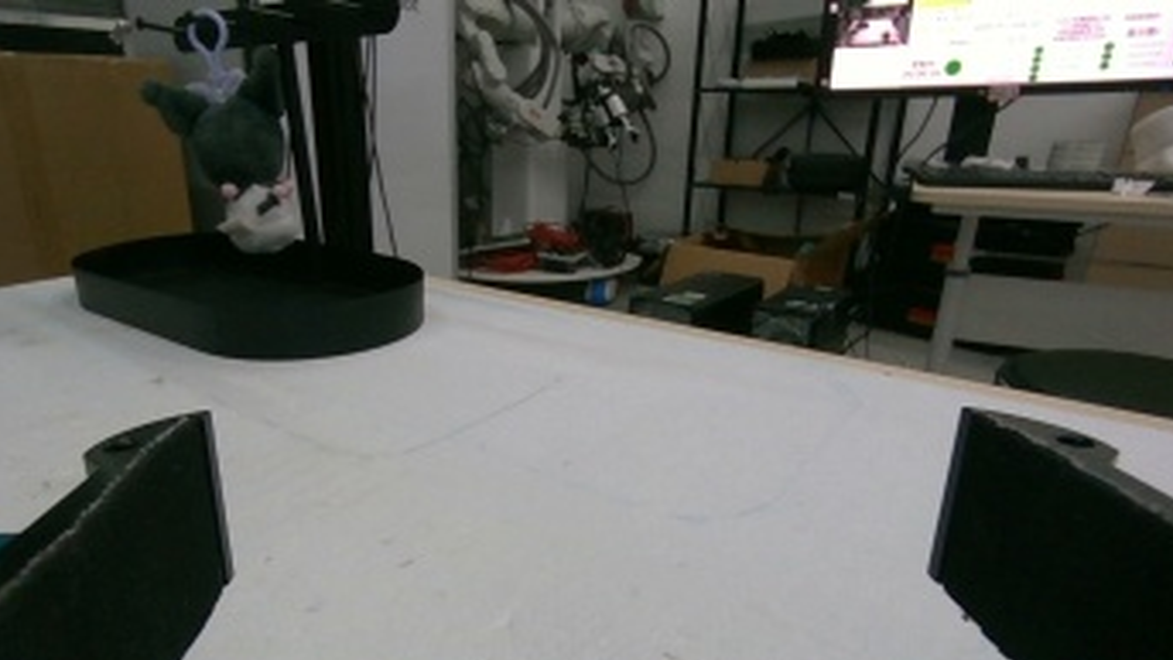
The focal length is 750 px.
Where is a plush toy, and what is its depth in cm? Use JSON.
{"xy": [230, 124], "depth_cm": 50.5}
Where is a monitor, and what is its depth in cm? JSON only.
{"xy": [907, 46], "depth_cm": 143.1}
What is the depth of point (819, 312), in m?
1.660
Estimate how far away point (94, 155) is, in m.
1.771
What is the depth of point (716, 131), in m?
3.145
